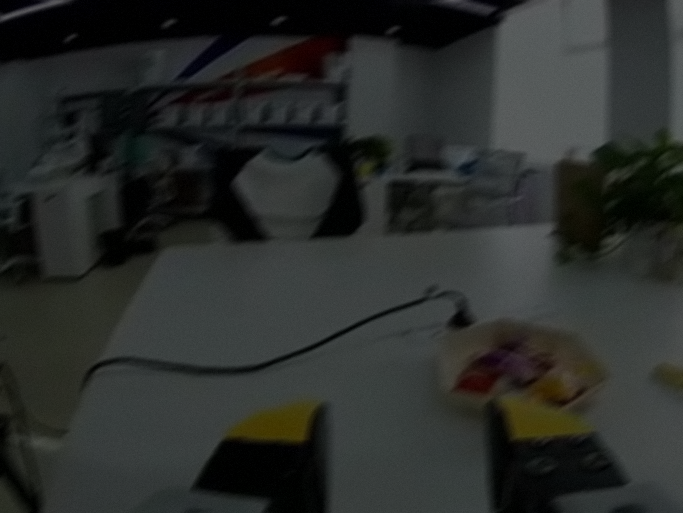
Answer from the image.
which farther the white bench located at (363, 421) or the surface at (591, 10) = the surface at (591, 10)
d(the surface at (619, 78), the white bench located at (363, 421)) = 3.03 m
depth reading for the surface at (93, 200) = 2.99 m
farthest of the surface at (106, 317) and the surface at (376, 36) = the surface at (376, 36)
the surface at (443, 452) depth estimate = 0.32 m
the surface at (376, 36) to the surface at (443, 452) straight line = 5.39 m
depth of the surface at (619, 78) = 2.11 m
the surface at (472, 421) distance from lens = 0.36 m
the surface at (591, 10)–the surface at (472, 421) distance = 3.48 m
